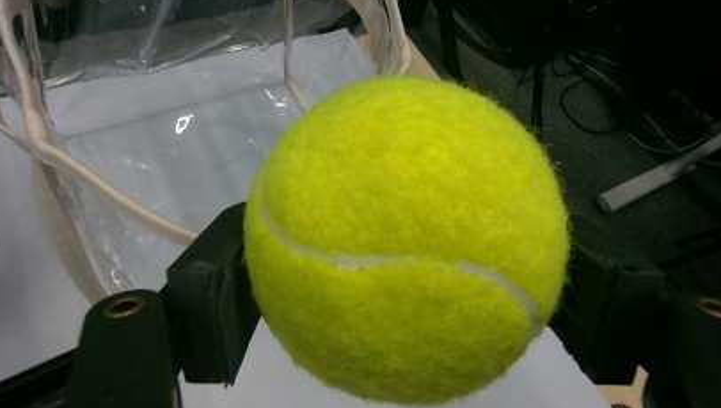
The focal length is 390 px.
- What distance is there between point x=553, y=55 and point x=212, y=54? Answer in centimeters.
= 161.6
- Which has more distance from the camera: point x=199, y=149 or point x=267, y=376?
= point x=199, y=149
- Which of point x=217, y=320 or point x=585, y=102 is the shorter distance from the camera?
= point x=217, y=320
